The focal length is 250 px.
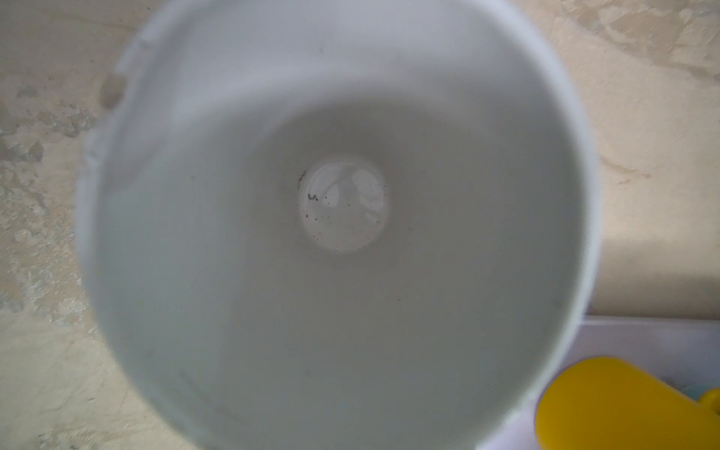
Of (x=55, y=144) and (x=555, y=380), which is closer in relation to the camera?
(x=55, y=144)

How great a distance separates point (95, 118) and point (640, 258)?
327mm

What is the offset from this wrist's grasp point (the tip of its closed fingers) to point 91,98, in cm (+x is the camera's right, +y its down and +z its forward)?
(-13.3, -10.9, 3.8)

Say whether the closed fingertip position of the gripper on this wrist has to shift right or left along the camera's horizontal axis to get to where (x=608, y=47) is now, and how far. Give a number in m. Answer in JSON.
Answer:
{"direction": "right", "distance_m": 0.147}

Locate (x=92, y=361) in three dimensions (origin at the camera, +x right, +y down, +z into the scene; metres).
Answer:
(-0.152, 0.081, 0.151)

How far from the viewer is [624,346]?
16.1 cm

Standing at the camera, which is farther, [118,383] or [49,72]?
[118,383]

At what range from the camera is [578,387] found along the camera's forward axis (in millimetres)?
151

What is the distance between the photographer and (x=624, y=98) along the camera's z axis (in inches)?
5.67

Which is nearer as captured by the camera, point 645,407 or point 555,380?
point 645,407

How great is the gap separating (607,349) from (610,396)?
0.103ft

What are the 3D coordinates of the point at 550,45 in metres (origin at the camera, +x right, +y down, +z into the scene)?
(0.113, -0.088, 0.138)

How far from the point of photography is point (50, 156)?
13.5 cm

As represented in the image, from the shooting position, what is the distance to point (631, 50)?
14.1 cm

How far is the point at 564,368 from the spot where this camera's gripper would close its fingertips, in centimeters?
16.1

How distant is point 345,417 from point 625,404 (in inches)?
6.79

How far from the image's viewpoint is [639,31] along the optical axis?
140mm

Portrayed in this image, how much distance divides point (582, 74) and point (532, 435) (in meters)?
0.212

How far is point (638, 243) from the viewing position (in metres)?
0.156

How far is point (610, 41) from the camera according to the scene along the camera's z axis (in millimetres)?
140

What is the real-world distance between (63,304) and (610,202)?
32.8cm

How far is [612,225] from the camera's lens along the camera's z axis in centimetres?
15.4

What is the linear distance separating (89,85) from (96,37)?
2.3 centimetres

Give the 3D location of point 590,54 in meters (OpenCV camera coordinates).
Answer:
(0.137, -0.085, 0.140)

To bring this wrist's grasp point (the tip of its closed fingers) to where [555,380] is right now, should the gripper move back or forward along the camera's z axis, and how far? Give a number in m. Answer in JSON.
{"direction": "forward", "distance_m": 0.066}
